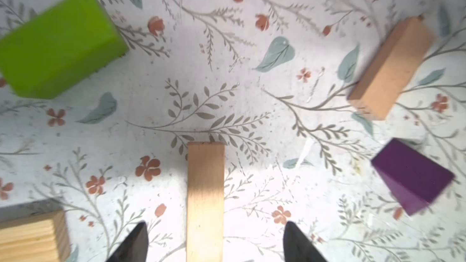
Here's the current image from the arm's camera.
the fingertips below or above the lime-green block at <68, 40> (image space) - Below
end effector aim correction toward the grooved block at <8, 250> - Left: 12 centimetres, down: 4 centimetres
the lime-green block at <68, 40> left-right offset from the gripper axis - Left: 8 centimetres
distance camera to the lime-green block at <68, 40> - 12 centimetres
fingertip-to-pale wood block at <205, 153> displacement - Left: 1 centimetre, up: 0 centimetres, forward: 5 centimetres
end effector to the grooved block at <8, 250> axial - 2 centimetres
